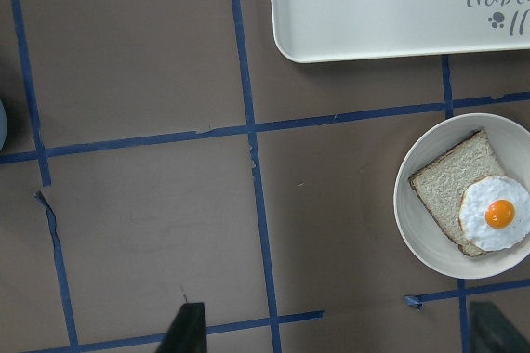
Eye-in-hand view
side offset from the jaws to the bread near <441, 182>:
right: 153 mm
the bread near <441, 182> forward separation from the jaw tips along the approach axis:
356 mm
